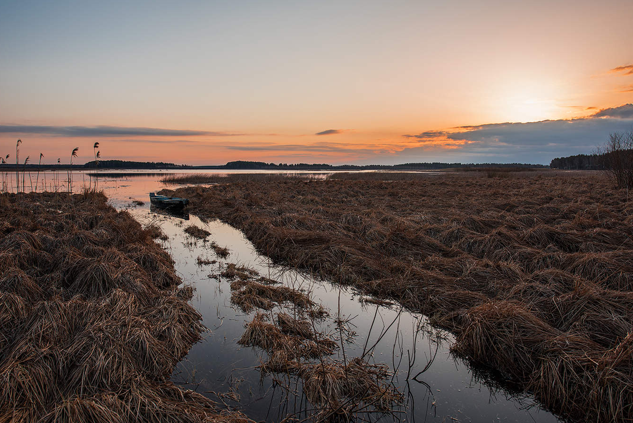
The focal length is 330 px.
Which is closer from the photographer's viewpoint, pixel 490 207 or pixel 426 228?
pixel 426 228

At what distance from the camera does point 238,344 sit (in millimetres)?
5352

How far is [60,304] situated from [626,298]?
364 inches

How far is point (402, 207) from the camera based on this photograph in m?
17.7

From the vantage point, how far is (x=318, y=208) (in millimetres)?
16360

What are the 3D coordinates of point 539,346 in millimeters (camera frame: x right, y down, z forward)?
(3114, 1877, 4556)

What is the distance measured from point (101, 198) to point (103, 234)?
1443 centimetres

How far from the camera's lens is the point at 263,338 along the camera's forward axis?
5302 millimetres

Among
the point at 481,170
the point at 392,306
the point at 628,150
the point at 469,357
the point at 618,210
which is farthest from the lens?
the point at 481,170

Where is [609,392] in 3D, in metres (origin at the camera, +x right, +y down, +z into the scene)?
(3.26, 2.00, 3.63)

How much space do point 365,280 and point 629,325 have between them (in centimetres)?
480

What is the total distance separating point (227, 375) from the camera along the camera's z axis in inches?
179

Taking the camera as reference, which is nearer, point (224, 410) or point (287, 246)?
point (224, 410)

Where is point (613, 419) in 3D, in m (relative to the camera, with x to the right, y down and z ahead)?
(3.17, 2.22, 3.49)

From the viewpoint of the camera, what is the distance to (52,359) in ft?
13.5

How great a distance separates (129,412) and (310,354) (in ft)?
7.98

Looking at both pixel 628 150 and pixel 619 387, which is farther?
pixel 628 150

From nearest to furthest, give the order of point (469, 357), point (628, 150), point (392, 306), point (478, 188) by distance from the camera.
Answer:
point (469, 357) → point (392, 306) → point (628, 150) → point (478, 188)

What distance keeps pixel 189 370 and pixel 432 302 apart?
183 inches

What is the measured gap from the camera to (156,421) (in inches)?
135

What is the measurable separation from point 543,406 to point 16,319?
758 cm

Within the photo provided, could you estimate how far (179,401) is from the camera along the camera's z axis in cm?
381

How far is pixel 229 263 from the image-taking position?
9.98 metres
